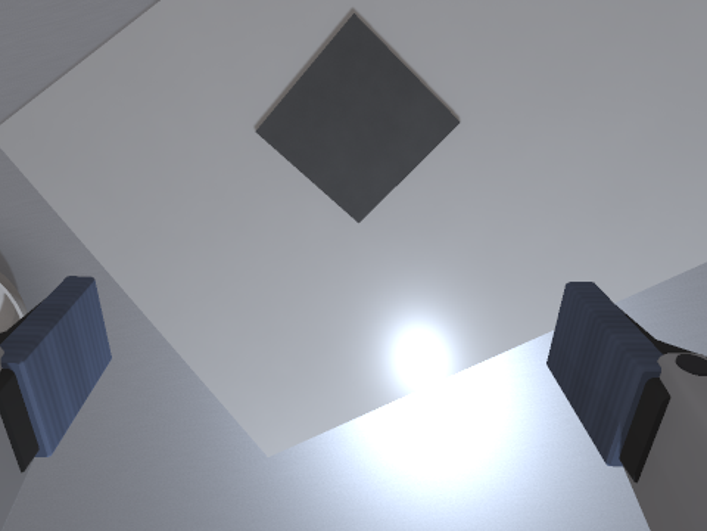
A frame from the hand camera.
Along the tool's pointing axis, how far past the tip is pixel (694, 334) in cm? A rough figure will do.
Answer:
27 centimetres
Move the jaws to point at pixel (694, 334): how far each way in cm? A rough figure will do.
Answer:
Right 29 centimetres, down 18 centimetres
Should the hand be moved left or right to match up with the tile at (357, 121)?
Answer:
Right
